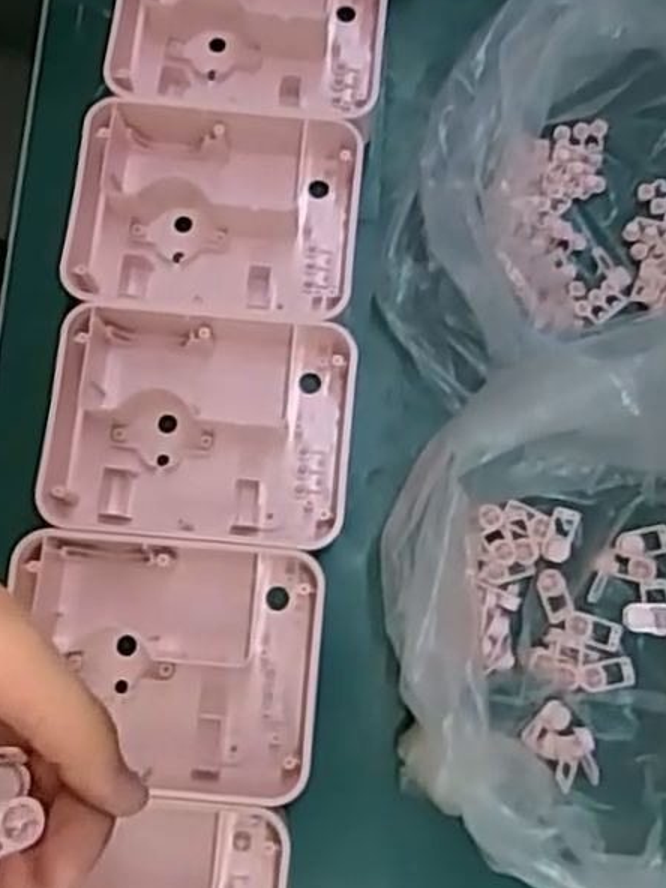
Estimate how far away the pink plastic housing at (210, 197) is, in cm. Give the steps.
Endpoints: (72, 197), (357, 227)
Actual span ≈ 13.4 cm
Span in pixels = sqrt((357 - 72)^2 + (227 - 197)^2) = 287 px
Focal length ≈ 970 px
Distance from the camera = focal length * actual span / span in pixels = 970 * 13.4 / 287 = 45.3 cm
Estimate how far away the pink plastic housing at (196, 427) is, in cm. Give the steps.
Endpoints: (47, 416), (349, 443)
Actual span ≈ 13.5 cm
Span in pixels = sqrt((349 - 47)^2 + (443 - 416)^2) = 303 px
Distance from the camera = focal length * actual span / span in pixels = 970 * 13.5 / 303 = 43.2 cm
